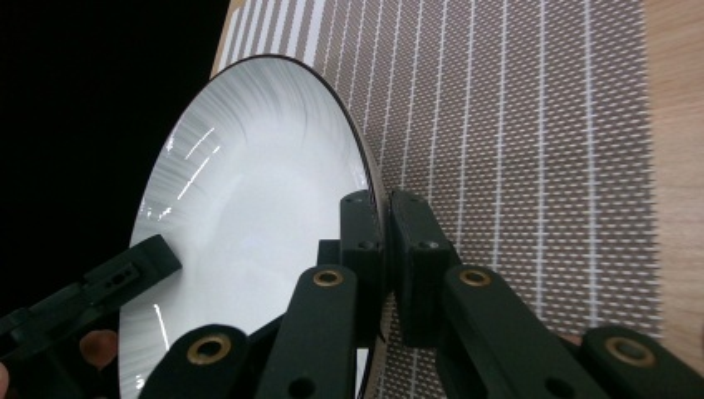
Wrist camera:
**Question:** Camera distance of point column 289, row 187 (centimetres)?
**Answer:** approx. 15.8 cm

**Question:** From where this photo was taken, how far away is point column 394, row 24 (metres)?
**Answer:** approx. 0.171 m

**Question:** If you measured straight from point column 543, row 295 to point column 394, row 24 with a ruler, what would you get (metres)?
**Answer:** approx. 0.135 m

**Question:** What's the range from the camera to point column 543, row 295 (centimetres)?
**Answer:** approx. 9.8 cm

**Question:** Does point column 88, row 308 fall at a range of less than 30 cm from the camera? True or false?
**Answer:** true

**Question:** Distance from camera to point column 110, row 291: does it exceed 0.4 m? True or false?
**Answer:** false

